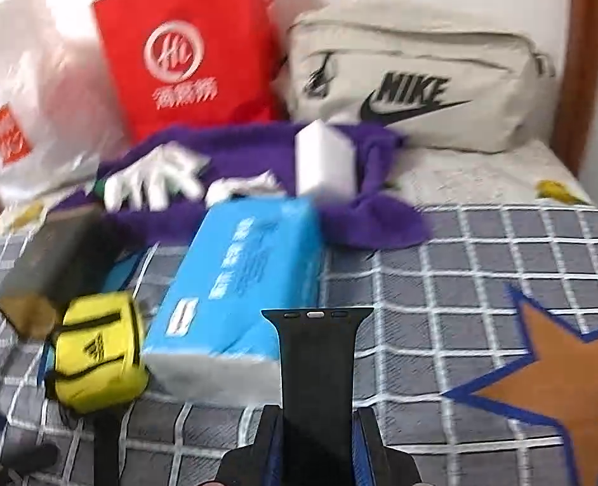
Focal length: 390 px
Question: How much distance separates the camera from the black watch strap located at 315,369? Round it. Tell me briefly.
Answer: Maybe 11 centimeters.

Question: So how much further back is the checked bedspread located at 469,280 than the blue tissue pack located at 240,280, then? Round it. Tell me briefly.
Answer: By about 5 centimeters.

Question: If you stretched a string from the blue tissue pack located at 240,280 straight to the white sponge block located at 324,159, how long would it be? Round it. Answer in a sentence.
Answer: It comes to 16 centimeters.

Question: Estimate the camera's range to the red paper bag located at 189,44. Round it. Tell me briefly.
Answer: Approximately 46 centimeters.

Question: Could you estimate how far the purple towel located at 252,143 is from the camera? Round it. Answer in a sentence.
Answer: The depth is 52 centimeters.

Question: How far are pixel 420,164 and the beige Nike bag located at 411,77 from each other? Round it. Tell me briefly.
Answer: Approximately 11 centimeters.

Question: Compute the depth of the dark box located at 56,266 in camera coordinates. Round it. Tell me briefly.
Answer: 29 centimeters or so.

